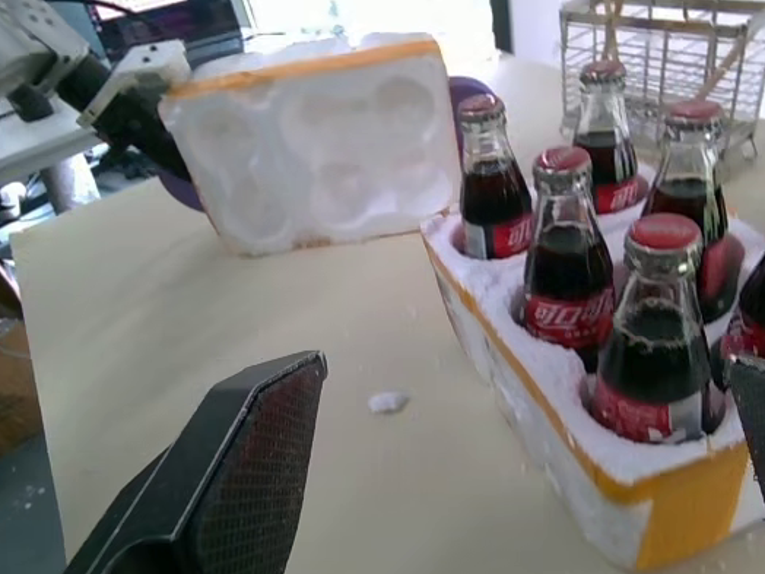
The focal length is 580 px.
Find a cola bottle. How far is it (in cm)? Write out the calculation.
Location: (568, 269)
Opposite edges: (566, 347), (574, 147)
Apparent size = sqrt((574 - 566)^2 + (347 - 147)^2) = 200 px
Physical size: about 10.3 cm
Distance from the camera = focal length * physical size / apparent size = 580 * 10.3 / 200 = 29.9 cm
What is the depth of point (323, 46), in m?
0.51
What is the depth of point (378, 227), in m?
0.59
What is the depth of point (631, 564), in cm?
28.9
